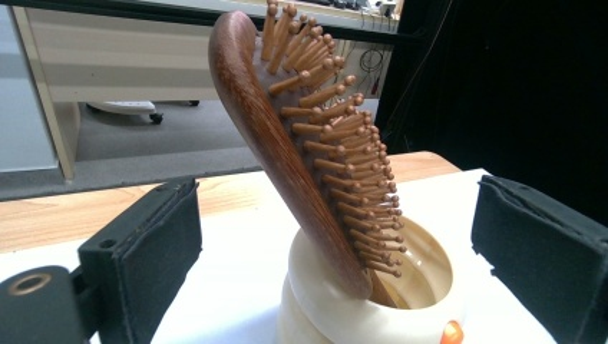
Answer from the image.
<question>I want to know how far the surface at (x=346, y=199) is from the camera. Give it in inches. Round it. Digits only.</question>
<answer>4</answer>
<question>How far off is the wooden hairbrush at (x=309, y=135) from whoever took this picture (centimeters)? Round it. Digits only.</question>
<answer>10</answer>
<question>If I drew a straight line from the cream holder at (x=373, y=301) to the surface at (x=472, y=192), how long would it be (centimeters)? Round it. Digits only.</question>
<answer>37</answer>
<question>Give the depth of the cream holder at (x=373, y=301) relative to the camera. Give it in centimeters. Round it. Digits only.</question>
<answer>15</answer>
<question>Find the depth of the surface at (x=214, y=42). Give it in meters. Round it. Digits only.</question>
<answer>0.09</answer>
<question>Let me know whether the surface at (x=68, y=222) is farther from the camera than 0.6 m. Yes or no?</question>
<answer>no</answer>
